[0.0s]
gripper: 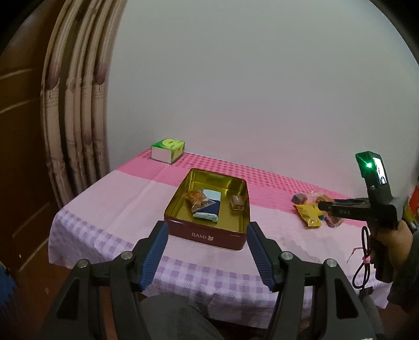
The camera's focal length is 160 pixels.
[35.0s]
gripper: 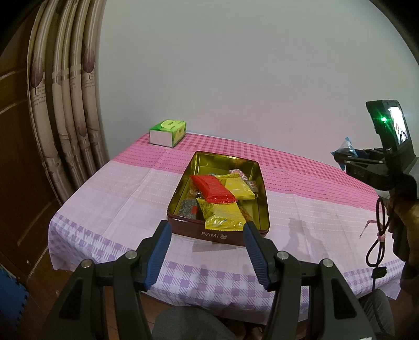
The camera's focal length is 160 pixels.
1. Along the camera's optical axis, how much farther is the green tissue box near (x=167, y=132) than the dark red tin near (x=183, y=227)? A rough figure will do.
The offset in depth of the green tissue box near (x=167, y=132) relative to the dark red tin near (x=183, y=227) is 254 millimeters.
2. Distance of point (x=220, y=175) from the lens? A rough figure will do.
The range from the camera to point (x=220, y=175) is 402 millimeters.
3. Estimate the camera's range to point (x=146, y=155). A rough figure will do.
In this image, the depth of point (x=146, y=155) is roughly 490 millimeters.
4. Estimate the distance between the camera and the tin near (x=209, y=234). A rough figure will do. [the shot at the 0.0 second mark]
The distance from the camera to the tin near (x=209, y=234) is 299 millimeters.
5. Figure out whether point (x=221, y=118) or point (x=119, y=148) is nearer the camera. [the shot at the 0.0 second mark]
Of point (x=119, y=148) and point (x=221, y=118), the camera is closer to point (x=221, y=118).
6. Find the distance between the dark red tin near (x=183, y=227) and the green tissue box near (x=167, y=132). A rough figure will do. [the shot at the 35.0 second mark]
A straight line from the dark red tin near (x=183, y=227) to the green tissue box near (x=167, y=132) would be 363 millimeters long.
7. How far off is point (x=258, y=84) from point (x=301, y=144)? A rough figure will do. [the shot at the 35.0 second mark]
The direct distance between point (x=301, y=144) and point (x=258, y=84) works out to 314 millimeters.
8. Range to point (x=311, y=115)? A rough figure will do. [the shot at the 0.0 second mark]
Point (x=311, y=115) lies at roughly 560 millimeters from the camera.
